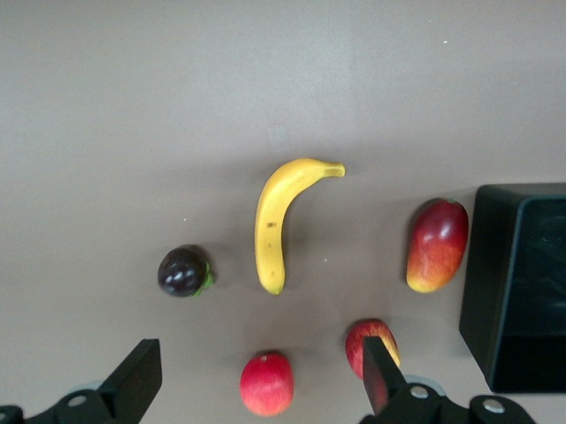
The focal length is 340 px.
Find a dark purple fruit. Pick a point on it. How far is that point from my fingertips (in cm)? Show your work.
Where the fingertips would meet: at (264, 345), depth ≈ 16.4 cm
Dark purple fruit: at (183, 274), depth ≈ 41.5 cm
Forward = object depth - fingertip depth = 41.5 - 16.4 = 25.1 cm
Right of the fingertips ≈ -11.4 cm
Down from the fingertips ≈ 0.9 cm
Distance = √(forward² + right² + down²) = √(25.1² + (-11.4)² + 0.9²) = 27.6 cm
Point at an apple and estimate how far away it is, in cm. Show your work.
Position in the image: (266, 380)
Opposite edges: (240, 384), (293, 384)
Span in pixels = 293 - 240 = 53 px
Physical span ≈ 7.2 cm
Depth = focal length · physical span / span in pixels = 340 · 7.2 / 53 = 46.2 cm
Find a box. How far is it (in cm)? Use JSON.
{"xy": [514, 302], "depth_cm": 47.7}
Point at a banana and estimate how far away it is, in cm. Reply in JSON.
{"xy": [302, 172], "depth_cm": 39.7}
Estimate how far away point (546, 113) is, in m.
0.404
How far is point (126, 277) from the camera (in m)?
0.477
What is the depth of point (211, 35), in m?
0.387
